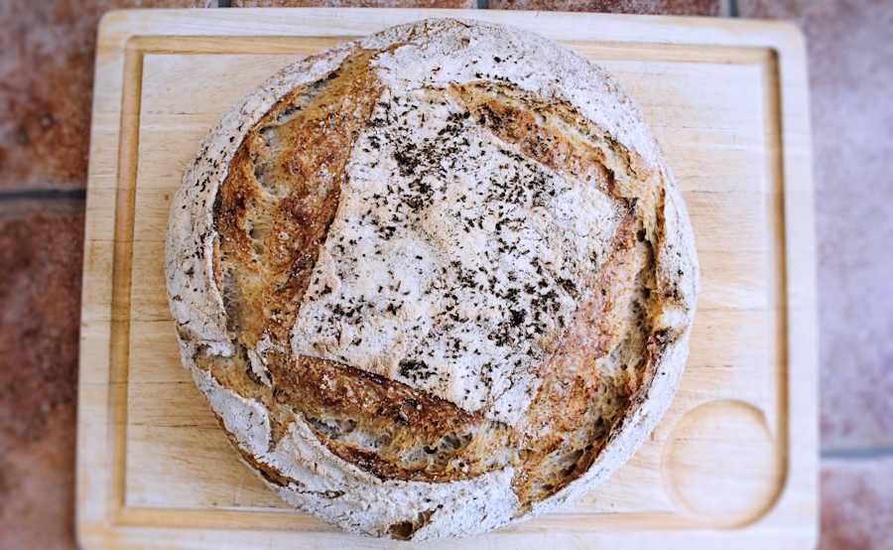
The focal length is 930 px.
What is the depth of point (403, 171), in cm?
40.3
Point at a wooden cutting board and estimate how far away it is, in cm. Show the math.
Position in the image: (737, 322)
Edge pixels: (87, 287), (812, 287)
Span in the image = 812 − 87 = 725 px
Physical span ≈ 37.3 cm
Distance = focal length × physical span / span in the image = 930 × 37.3 / 725 = 47.8 cm
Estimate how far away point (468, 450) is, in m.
0.400
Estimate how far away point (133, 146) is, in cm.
47.8
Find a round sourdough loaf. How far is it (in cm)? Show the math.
Position in the image: (432, 281)
Edge pixels: (174, 313), (694, 249)
Span in the image = √((694 − 174)² + (313 − 249)²) = 524 px
Physical span ≈ 22.8 cm
Distance = focal length × physical span / span in the image = 930 × 22.8 / 524 = 40.5 cm
